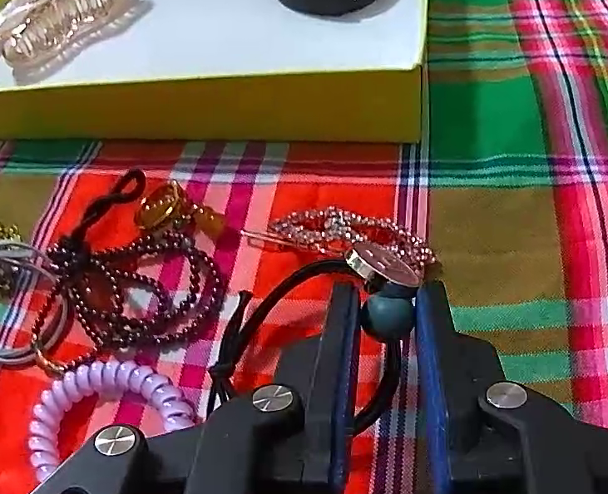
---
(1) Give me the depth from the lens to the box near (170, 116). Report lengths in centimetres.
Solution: 18.7 cm
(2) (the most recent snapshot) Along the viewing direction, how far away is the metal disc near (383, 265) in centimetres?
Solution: 12.5 cm
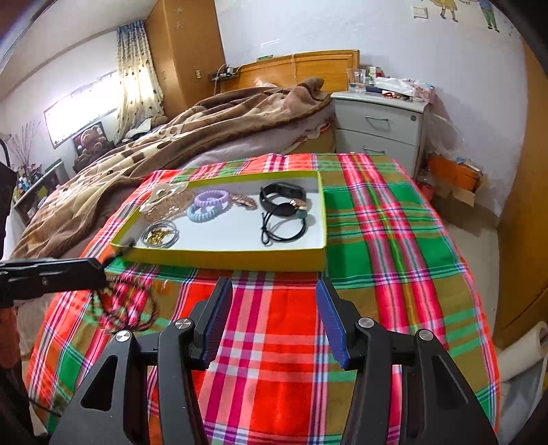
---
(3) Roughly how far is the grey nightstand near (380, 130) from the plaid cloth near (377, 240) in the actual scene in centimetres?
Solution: 71.6 cm
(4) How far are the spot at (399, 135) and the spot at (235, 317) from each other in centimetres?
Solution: 84.2 cm
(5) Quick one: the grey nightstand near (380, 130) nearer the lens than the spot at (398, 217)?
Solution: No
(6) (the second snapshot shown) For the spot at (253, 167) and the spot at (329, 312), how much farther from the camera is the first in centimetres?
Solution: 28.7 cm
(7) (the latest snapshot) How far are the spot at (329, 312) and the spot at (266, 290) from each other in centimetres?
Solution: 10.7 cm
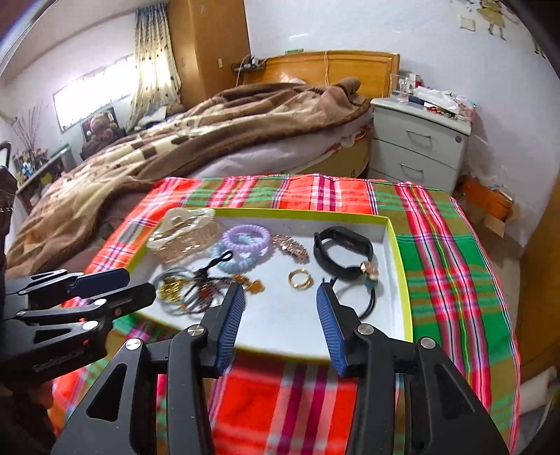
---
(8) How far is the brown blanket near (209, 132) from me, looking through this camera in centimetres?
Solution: 54.5 cm
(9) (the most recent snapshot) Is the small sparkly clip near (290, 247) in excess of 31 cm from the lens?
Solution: No
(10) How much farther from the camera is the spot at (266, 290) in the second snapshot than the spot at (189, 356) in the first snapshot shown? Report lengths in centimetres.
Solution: 4.0 cm
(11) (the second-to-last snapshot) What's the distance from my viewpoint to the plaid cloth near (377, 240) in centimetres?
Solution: 21.1 cm
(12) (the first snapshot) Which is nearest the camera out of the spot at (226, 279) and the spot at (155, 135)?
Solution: The spot at (226, 279)
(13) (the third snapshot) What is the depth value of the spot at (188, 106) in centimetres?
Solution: 190.0 cm
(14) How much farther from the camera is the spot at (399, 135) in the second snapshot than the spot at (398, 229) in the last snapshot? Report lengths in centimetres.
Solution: 41.1 cm
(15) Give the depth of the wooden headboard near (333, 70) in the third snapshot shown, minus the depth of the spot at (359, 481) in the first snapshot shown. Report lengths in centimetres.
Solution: 90.1 cm
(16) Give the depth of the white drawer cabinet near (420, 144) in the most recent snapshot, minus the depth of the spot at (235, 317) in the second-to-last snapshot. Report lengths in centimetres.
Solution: 44.0 cm
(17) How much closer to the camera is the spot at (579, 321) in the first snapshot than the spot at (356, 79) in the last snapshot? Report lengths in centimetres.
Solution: 64.3 cm
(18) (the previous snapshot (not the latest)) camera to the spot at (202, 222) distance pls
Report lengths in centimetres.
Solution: 28.1 cm
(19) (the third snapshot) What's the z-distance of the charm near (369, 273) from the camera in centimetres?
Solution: 17.9 cm
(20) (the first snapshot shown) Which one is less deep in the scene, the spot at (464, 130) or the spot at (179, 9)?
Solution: The spot at (464, 130)
